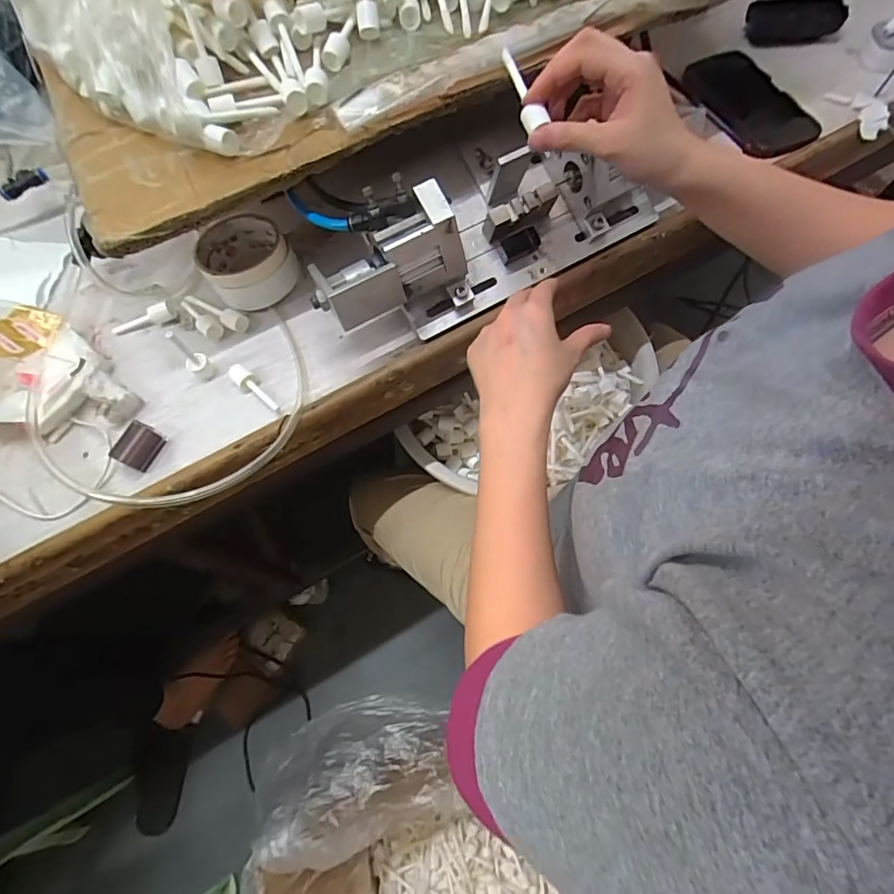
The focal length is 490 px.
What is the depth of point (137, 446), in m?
0.43
